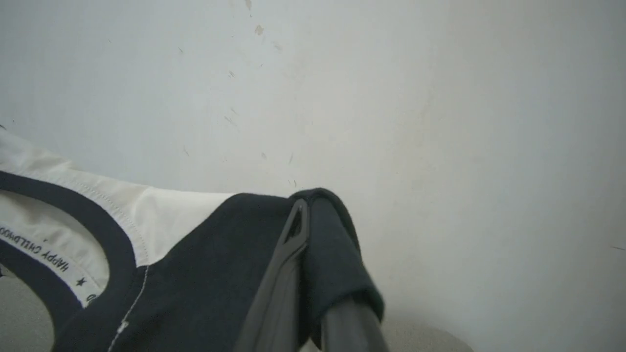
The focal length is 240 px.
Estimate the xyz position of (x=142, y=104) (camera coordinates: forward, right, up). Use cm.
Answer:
(56.9, -40.4, 16.8)

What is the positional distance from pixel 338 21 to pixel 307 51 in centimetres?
7.4

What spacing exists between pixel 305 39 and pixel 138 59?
0.392 m

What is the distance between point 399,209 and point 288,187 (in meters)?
0.245

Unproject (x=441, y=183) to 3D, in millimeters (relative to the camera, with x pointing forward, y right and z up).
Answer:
(468, 255, -17)

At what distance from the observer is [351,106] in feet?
1.520

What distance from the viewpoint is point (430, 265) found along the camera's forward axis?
20.79 inches

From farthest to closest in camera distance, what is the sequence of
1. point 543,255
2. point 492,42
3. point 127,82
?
point 127,82 > point 543,255 > point 492,42

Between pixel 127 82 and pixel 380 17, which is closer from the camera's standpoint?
pixel 380 17

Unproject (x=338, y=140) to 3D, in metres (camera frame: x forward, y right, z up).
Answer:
(0.489, 0.055, 0.069)

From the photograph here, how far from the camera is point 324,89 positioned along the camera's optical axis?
465mm

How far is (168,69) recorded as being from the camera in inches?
20.70

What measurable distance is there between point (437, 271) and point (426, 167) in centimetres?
24.3

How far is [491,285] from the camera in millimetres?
510

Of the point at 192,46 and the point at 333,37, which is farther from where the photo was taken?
the point at 192,46

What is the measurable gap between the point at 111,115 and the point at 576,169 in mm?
1010

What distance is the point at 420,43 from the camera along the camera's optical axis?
1.333 ft

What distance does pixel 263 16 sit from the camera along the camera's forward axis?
1.476ft

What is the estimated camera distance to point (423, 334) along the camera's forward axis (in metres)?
0.456

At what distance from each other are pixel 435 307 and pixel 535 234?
266mm

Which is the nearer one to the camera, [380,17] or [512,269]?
[380,17]

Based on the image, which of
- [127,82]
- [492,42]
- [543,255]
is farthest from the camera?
[127,82]

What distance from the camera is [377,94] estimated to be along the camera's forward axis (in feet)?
1.464
